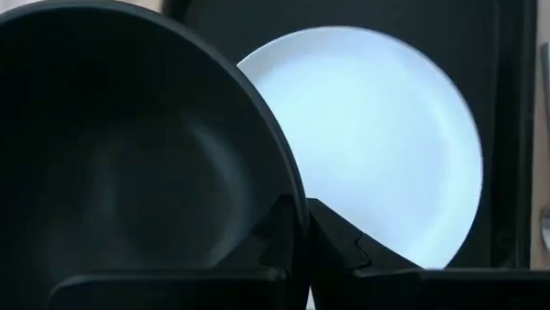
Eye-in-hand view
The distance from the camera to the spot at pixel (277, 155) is 10.9 cm.
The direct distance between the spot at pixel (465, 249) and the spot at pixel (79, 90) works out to 30.9 cm.
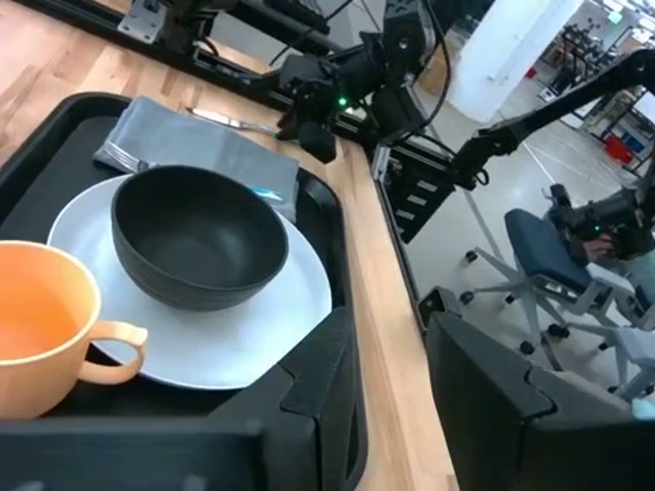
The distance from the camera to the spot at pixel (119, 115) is 58.1 cm.
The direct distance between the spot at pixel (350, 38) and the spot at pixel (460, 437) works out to 111.8 cm.
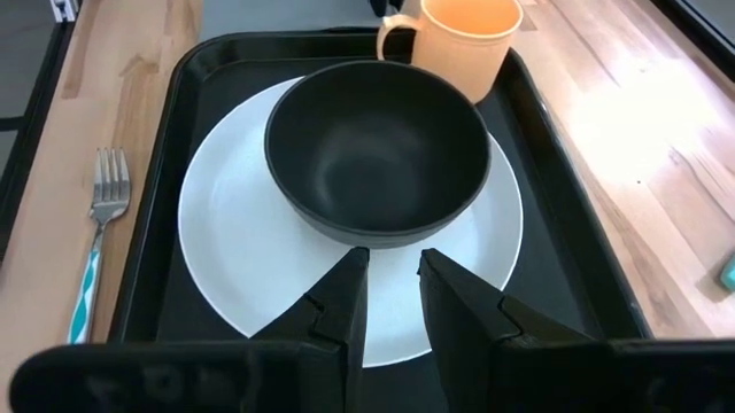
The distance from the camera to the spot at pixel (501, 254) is 27.8 cm.
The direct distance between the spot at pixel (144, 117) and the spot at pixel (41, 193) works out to 10.4 cm.
